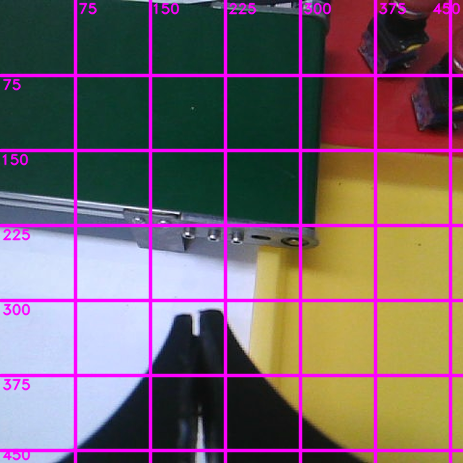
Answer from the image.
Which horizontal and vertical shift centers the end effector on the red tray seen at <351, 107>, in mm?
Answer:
117 mm right and 23 mm up.
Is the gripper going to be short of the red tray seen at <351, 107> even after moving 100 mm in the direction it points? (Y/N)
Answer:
Y.
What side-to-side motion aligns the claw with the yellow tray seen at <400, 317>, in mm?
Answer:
131 mm right.
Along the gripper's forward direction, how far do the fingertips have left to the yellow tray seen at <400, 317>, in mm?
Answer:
~174 mm.
